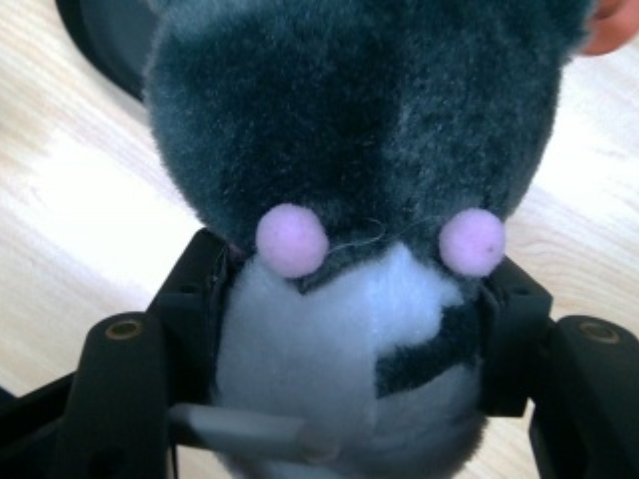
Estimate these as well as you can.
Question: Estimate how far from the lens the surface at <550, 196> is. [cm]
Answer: about 28.1 cm

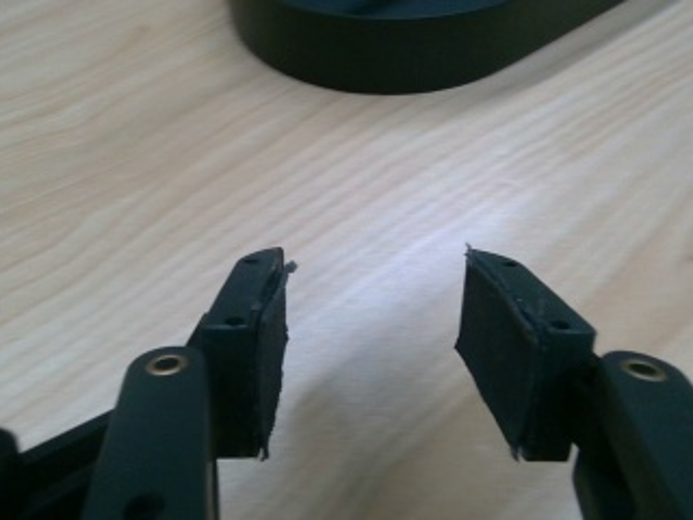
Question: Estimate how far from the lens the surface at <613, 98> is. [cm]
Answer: about 17.7 cm

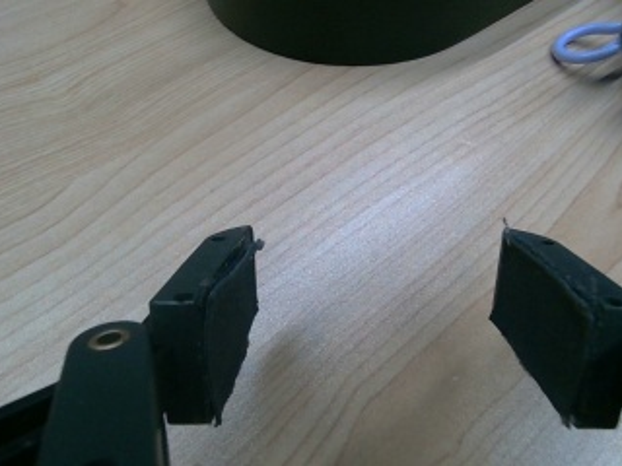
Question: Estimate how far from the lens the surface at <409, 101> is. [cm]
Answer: about 16.4 cm

